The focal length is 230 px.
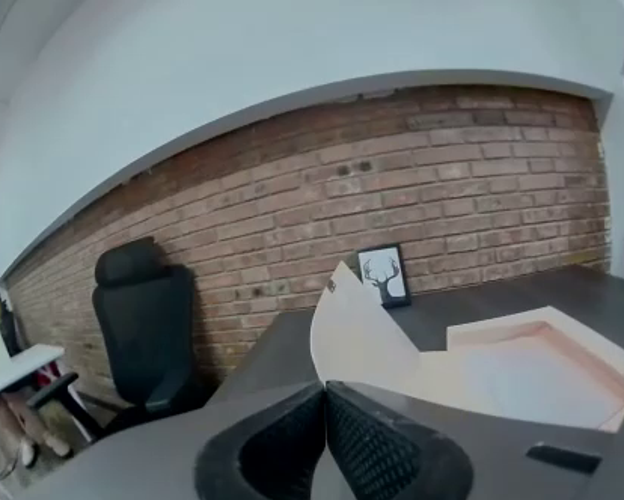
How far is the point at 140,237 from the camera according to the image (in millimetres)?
906

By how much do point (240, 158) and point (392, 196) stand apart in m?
0.539

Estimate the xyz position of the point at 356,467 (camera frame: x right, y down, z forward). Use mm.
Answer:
(18, 89, 68)

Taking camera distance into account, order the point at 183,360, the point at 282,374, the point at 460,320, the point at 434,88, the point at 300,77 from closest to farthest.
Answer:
the point at 282,374, the point at 460,320, the point at 300,77, the point at 434,88, the point at 183,360

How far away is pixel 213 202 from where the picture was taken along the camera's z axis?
815 millimetres

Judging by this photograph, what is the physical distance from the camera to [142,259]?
2.570ft

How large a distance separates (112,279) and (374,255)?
41.48 inches

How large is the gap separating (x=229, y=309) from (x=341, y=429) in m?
0.861

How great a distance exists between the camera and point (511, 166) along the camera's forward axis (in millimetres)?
604

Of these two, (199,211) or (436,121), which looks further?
(199,211)

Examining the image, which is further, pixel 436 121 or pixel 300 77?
pixel 436 121

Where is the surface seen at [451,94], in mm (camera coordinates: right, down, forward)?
(456, -535, 617)

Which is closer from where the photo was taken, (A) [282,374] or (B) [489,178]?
(A) [282,374]

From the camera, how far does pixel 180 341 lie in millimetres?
769

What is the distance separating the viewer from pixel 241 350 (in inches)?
34.31

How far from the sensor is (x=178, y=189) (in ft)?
2.750

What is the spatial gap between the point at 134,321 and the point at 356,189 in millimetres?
1003

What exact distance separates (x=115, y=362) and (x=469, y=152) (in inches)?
62.21

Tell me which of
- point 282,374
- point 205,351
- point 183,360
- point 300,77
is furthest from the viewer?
point 205,351

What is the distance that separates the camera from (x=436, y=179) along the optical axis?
665 mm

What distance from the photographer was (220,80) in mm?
614

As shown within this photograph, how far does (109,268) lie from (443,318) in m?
1.227

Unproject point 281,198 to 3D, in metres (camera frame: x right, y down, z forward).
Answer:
(-0.105, -0.178, 0.766)
